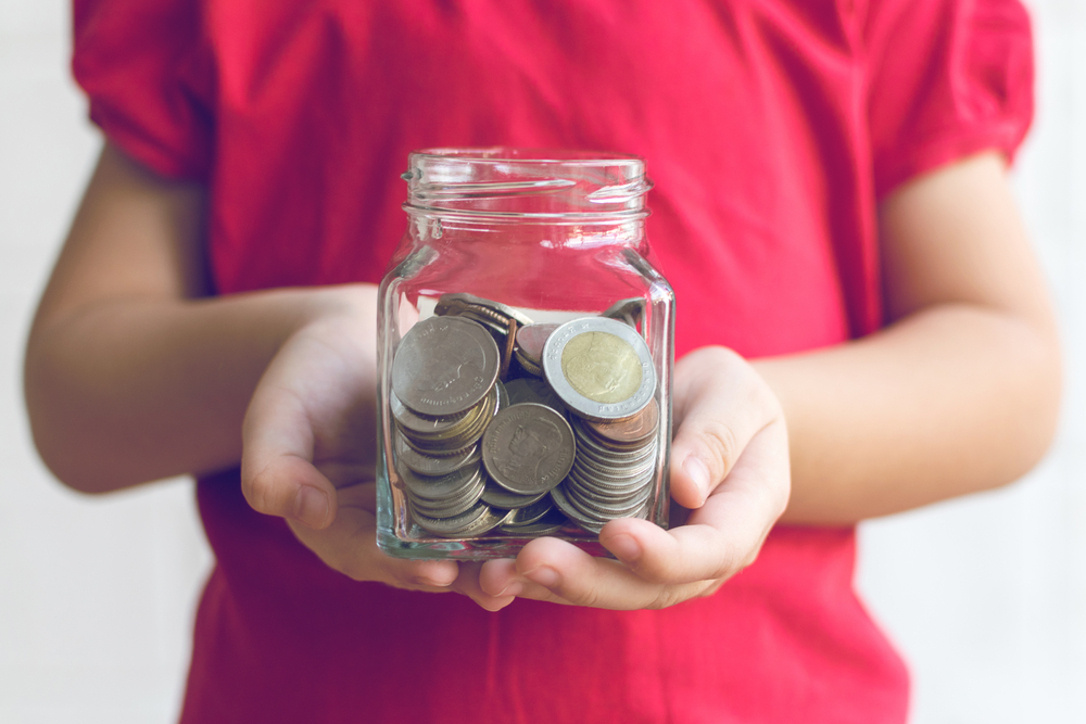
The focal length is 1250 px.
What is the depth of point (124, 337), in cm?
34.6
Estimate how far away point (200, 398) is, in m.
0.34
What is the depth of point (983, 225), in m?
0.36
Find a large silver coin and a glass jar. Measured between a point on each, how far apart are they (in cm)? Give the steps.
Large silver coin: at (600, 368), depth ~ 26.5 cm
Glass jar: at (520, 356), depth ~ 27.2 cm
Difference in the image plane ~ 1.7 cm
Depth difference = 27.2 - 26.5 = 0.7 cm
Straight-line distance = sqrt(difference in the image plane**2 + depth difference**2) = sqrt(1.7**2 + 0.7**2) = 1.8 cm
